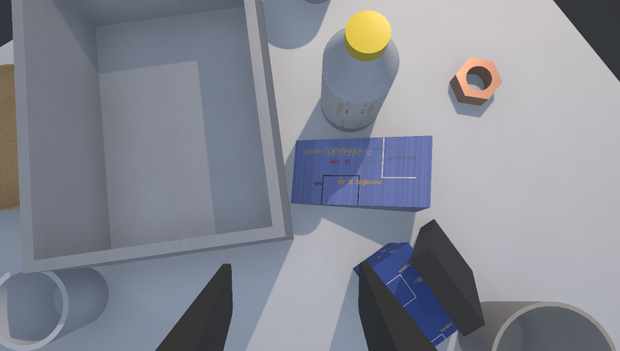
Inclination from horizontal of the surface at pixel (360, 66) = 62 degrees
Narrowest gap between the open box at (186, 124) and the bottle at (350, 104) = 1.7 in
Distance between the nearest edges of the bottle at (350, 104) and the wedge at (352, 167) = 0.5 in
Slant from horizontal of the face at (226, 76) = 0 degrees
